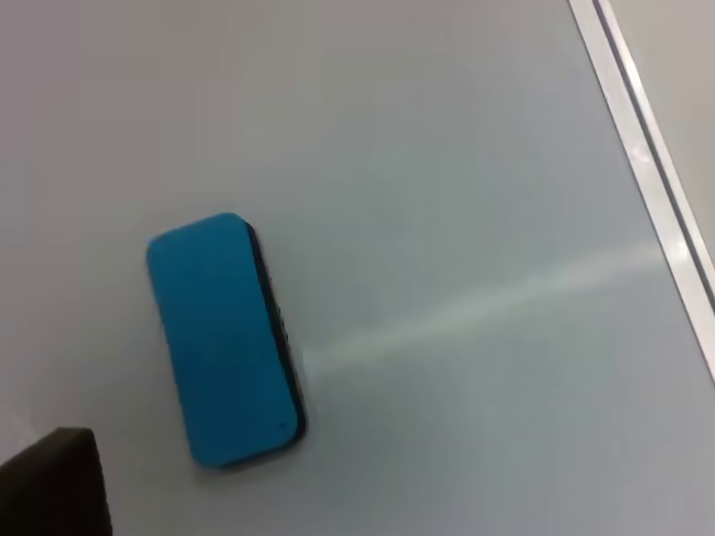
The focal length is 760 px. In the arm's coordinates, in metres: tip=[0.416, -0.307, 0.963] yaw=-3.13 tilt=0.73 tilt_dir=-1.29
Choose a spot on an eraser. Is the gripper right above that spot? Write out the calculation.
Eraser: at (225, 339)
Spot straight below the gripper: (535, 530)
Offset right in the image ≈ -0.141 m
Offset up in the image ≈ 0.090 m
Image right, in the arm's axes = (cos(yaw), sin(yaw)) = (cos(-3.13), sin(-3.13)) = (-1.000, -0.012)
Image up, in the arm's axes = (-sin(yaw), cos(yaw)) = (0.012, -1.000)
Move = offset right × image right + offset up × image up = -0.141 × (-1.000, -0.012) + 0.090 × (0.012, -1.000) = (0.142, -0.088) m
Goal = tip + move = (0.416, -0.307) + (0.142, -0.088) = (0.558, -0.395) m
Distance to move = √(0.142² + (-0.088)²) = 0.167 m
Lined up (within 0.02 m)? 0.167 ≥ 0.02, so no
